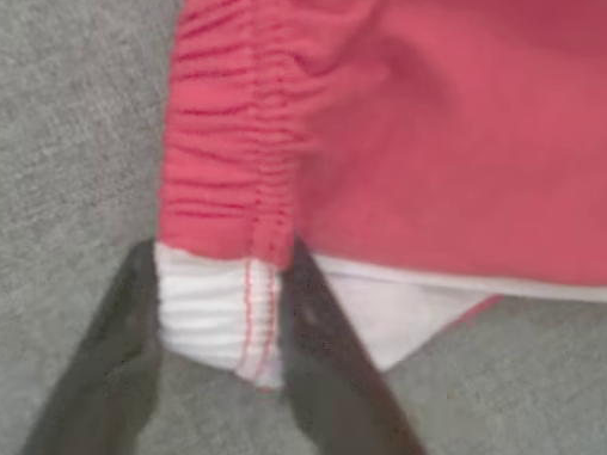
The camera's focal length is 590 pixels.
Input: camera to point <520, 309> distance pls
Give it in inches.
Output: 5.2 inches
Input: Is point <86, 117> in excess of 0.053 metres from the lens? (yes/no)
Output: yes
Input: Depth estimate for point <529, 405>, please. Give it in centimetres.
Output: 13.8 centimetres
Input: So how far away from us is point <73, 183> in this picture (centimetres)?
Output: 9.4 centimetres
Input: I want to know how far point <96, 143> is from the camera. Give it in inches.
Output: 3.8 inches
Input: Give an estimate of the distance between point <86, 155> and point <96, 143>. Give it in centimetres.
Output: 0.3 centimetres
